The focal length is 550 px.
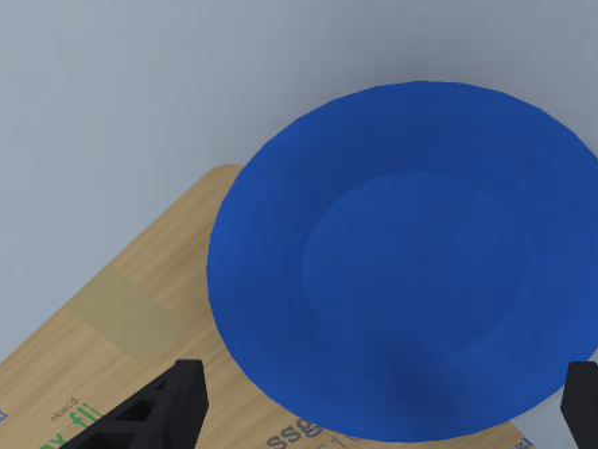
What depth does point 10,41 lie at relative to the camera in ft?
0.578

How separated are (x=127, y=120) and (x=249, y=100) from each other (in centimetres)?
4.1

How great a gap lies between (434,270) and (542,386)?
0.062 metres

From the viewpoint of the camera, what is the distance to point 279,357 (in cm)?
20.7

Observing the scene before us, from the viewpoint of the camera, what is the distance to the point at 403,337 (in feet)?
0.684

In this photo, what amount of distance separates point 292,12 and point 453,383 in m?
0.146

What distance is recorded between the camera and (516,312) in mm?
198

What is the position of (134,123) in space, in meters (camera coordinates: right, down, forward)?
(-0.053, -0.033, 0.184)

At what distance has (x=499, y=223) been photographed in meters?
0.185

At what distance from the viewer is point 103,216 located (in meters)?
0.200

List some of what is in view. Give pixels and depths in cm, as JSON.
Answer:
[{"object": "plate", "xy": [416, 262], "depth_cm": 19.4}]

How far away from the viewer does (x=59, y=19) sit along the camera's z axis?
17.2cm

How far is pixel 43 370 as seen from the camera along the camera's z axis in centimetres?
23.3

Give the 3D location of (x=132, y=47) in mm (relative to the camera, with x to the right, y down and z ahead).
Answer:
(-50, -54, 174)
